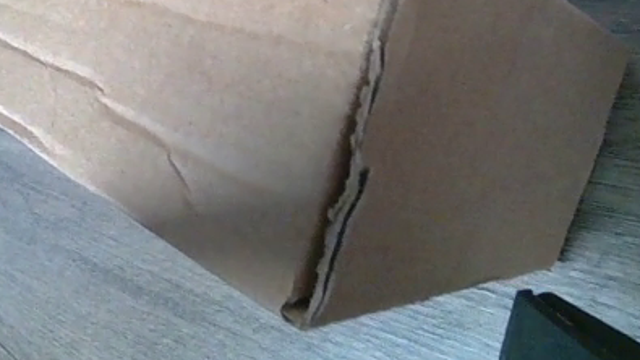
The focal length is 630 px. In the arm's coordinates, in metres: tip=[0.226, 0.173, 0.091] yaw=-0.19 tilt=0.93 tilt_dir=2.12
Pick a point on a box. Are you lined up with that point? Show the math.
Box: pixel (349, 109)
Where the gripper would land if it went straight down: (468, 291)
Gap right in the picture ~ 0.031 m, ignoring height (the point only appears left of the landing spot because of the viewpoint)
Gap up in the picture ~ 0.027 m
Picture right, in the arm's axes = (cos(yaw), sin(yaw)) = (cos(-0.19), sin(-0.19)) = (0.982, -0.189)
Picture up, in the arm's axes = (-sin(yaw), cos(yaw)) = (0.189, 0.982)
Move = gap right * picture right + gap up * picture up = 0.031 * (0.982, -0.189) + 0.027 * (0.189, 0.982) = (0.036, 0.021) m
Target = tip + move = (0.226, 0.173) + (0.036, 0.021) = (0.262, 0.194) m
Length of the move = sqrt(0.036**2 + 0.021**2) = 0.042 m
Lined up (within 0.02 m)? 0.042 >= 0.02, so no
